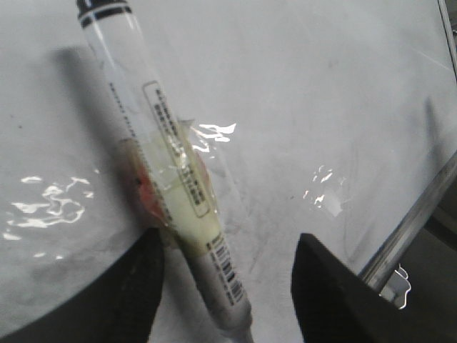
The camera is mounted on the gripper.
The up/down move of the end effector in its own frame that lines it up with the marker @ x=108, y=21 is 7.2 cm up.
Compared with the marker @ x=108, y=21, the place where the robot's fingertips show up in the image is lower.
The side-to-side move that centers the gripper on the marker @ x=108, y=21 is 3.2 cm left.
